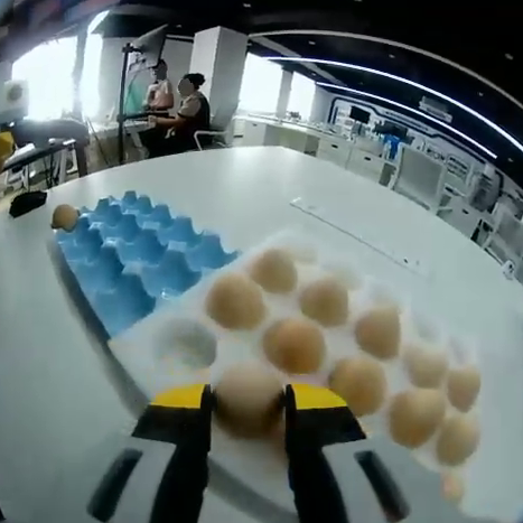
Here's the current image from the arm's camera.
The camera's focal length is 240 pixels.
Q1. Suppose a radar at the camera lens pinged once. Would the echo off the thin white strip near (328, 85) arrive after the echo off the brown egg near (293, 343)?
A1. yes

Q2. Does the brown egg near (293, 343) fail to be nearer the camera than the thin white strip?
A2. no

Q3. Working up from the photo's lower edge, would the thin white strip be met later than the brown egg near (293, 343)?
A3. yes

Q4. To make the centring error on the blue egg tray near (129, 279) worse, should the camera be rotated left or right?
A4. right

